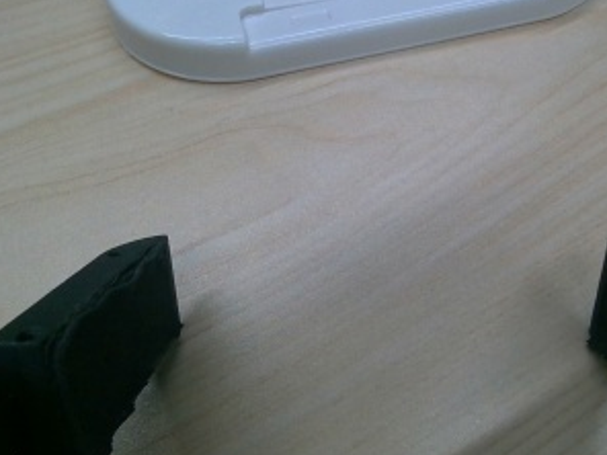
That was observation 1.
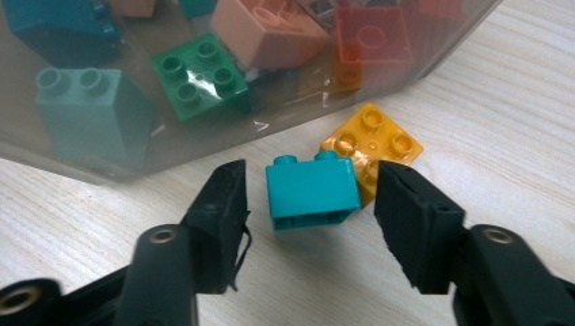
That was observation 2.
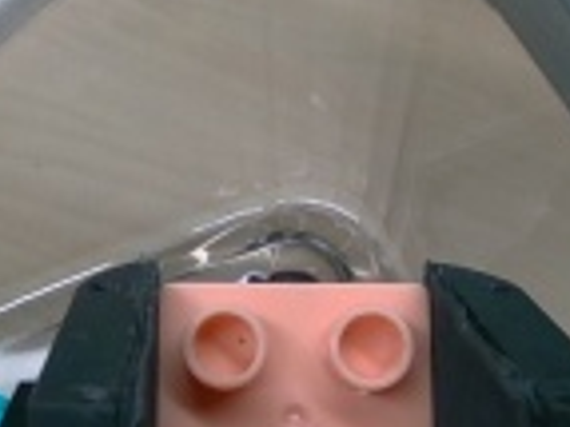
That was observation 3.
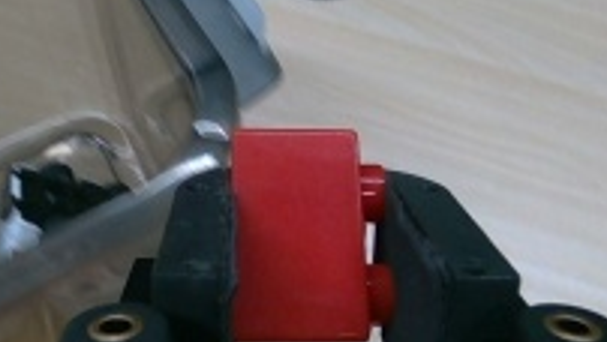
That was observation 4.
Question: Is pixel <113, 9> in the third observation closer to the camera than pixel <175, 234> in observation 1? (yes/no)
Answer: no

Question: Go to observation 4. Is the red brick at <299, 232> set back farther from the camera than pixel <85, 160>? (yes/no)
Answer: no

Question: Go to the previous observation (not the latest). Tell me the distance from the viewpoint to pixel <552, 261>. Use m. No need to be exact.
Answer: 0.18m

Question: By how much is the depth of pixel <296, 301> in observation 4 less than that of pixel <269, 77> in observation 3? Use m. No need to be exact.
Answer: 0.15m

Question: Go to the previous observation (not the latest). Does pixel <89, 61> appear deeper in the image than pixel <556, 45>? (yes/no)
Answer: yes

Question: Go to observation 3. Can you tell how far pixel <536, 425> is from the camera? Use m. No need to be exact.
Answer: 0.07m

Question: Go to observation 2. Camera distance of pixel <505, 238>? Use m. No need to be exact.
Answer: 0.06m

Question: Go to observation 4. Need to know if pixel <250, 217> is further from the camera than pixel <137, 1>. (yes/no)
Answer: no

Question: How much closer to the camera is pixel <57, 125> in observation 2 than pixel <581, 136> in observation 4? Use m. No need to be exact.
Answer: 0.24m

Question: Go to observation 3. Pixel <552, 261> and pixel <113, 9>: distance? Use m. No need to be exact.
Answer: 0.11m

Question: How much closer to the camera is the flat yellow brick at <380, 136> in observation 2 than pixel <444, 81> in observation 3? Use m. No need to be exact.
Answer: 0.07m

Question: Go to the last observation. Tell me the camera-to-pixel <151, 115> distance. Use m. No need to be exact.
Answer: 0.29m

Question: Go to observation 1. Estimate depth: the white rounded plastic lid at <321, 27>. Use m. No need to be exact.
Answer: 0.13m

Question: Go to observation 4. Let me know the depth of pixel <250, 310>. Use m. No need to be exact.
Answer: 0.09m

